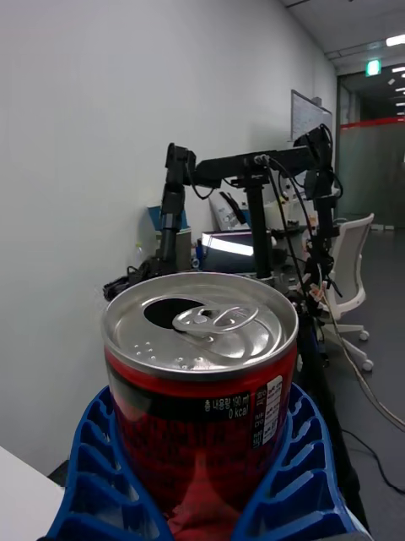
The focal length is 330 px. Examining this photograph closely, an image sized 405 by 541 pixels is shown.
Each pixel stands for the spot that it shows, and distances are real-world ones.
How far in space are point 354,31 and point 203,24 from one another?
323.9cm

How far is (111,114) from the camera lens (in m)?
1.544

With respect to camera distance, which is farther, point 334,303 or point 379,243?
point 379,243

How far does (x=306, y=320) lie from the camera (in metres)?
0.705

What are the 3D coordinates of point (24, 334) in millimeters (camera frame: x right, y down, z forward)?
(-667, 234, 1259)

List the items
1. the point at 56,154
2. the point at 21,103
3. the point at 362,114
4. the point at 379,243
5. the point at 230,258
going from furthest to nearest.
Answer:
the point at 362,114, the point at 379,243, the point at 230,258, the point at 56,154, the point at 21,103

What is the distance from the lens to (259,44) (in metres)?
2.878

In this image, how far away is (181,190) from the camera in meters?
0.640

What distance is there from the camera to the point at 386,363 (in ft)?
7.051

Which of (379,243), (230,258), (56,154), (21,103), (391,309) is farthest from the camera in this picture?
(379,243)

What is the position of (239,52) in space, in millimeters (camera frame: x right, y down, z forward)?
(315, -1733, 2581)

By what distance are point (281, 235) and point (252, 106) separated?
1228 mm

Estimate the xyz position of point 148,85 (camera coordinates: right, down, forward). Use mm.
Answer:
(-270, -988, 1736)

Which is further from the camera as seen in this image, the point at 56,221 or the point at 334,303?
the point at 334,303

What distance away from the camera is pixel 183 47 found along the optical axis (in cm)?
196.7

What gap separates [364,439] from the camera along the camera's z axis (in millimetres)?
1581

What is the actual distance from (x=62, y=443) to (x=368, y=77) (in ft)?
22.337

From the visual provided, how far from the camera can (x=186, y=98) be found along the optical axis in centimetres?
202.8

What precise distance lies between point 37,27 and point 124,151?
0.568 metres

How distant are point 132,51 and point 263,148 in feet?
5.791

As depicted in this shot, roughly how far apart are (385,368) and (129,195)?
1.886 m

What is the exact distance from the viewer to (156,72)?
70.30 inches

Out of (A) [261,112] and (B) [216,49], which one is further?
(A) [261,112]
